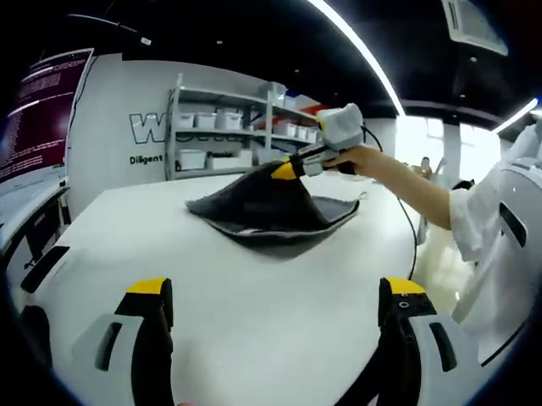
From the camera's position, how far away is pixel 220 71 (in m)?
2.499

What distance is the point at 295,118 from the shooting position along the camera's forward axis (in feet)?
12.293

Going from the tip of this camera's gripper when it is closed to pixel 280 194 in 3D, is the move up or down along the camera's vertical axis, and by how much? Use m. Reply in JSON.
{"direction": "up", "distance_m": 0.067}

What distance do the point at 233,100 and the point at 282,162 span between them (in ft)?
8.899

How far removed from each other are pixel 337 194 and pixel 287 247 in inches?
19.28

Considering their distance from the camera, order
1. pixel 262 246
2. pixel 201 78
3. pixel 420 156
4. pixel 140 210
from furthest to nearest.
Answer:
1. pixel 420 156
2. pixel 201 78
3. pixel 140 210
4. pixel 262 246

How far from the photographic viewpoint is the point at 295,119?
3811 mm

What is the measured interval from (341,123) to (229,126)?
7.800 ft

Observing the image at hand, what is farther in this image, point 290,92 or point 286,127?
point 290,92

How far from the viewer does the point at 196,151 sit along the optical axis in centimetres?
226.3

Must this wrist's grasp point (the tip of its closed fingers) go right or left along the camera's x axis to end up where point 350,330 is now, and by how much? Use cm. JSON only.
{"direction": "right", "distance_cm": 7.0}

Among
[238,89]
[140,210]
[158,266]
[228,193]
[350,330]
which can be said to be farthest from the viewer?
[238,89]

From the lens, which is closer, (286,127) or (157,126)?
(157,126)

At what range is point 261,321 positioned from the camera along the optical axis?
0.137m

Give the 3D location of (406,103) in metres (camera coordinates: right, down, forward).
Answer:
(4.107, -3.101, 3.821)

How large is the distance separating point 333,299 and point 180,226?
0.320 metres

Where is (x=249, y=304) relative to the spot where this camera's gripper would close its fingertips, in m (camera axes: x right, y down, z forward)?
(-0.023, 0.051, 0.035)

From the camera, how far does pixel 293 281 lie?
7.82 inches

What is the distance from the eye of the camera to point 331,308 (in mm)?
152

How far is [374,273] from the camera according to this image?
20.1 cm

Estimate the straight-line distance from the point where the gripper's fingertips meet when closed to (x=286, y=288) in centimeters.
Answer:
7.8

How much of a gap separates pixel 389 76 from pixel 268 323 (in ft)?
16.465

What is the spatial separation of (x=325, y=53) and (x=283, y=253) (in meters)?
3.711

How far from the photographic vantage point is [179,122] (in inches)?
76.47

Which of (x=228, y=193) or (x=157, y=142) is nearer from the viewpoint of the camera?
(x=228, y=193)

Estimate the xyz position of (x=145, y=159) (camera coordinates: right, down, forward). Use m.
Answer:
(-1.888, -0.635, 2.065)

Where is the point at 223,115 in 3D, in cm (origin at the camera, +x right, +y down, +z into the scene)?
(-71.8, -123.3, 224.9)
